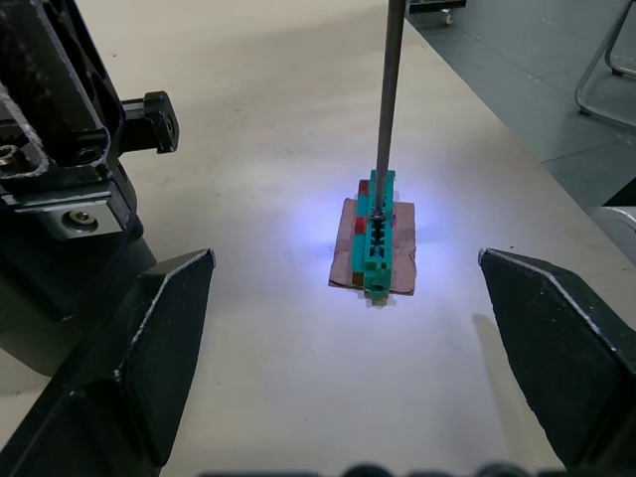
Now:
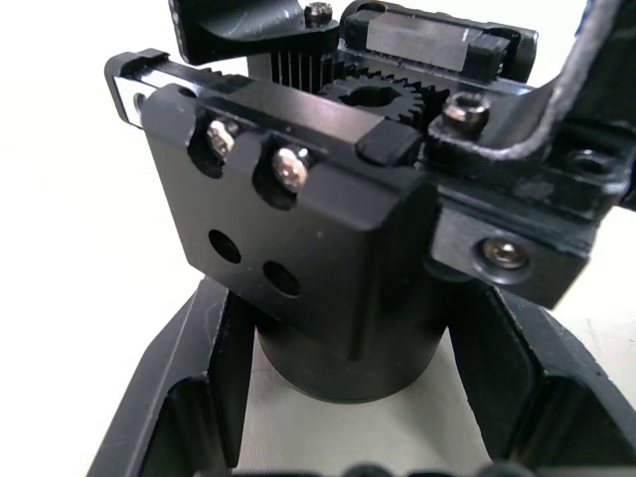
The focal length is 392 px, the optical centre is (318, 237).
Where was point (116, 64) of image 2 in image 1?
out of view
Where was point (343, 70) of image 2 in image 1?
out of view
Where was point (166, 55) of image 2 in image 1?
out of view
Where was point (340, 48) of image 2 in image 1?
out of view
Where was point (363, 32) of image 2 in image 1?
out of view
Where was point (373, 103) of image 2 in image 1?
out of view
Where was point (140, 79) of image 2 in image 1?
out of view
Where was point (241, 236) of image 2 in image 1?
out of view
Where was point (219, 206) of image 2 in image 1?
out of view
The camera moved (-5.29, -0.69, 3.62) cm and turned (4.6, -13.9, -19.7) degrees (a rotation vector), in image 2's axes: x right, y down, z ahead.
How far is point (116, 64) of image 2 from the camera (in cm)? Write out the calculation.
Same point in image 1: out of view, so can't triangulate
Depth ≈ 6.1 cm
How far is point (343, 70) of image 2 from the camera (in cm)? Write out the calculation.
Same point in image 1: out of view, so can't triangulate
Depth ≈ 6.5 cm
